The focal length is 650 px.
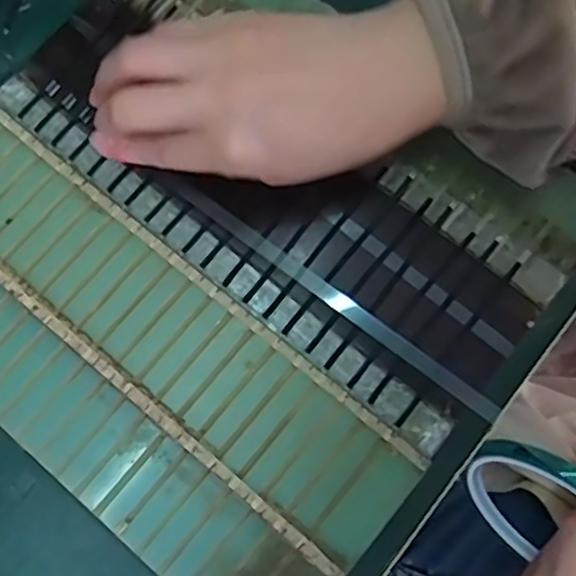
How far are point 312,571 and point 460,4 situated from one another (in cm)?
22.7

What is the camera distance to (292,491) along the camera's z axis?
0.272 m

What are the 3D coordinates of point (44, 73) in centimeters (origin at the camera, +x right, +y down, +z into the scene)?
(-12.4, -10.8, 31.6)

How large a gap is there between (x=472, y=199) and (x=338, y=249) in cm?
6.6

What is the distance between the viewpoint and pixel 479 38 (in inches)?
10.13

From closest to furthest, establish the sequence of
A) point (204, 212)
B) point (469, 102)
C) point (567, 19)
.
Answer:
point (567, 19), point (469, 102), point (204, 212)

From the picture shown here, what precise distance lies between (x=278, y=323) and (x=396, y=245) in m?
0.067

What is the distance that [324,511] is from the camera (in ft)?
0.889

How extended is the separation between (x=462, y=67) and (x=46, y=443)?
22.9cm

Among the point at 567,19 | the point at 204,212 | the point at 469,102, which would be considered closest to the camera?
the point at 567,19

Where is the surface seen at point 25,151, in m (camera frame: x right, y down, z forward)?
(-0.127, -0.066, 0.300)

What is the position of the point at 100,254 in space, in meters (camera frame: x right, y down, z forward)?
(-0.087, -0.015, 0.290)

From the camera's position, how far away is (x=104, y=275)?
0.946 ft

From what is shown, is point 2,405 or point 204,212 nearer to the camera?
point 2,405

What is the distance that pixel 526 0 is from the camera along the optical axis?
251 millimetres

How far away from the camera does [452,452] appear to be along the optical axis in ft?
0.950

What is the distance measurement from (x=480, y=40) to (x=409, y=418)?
15.4 centimetres

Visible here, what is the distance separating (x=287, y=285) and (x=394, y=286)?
1.96 inches

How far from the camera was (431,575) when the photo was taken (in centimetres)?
39.9

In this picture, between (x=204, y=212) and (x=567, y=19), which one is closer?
(x=567, y=19)

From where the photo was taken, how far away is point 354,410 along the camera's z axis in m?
0.283

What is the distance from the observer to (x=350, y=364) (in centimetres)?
29.4

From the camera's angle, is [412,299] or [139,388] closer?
[139,388]
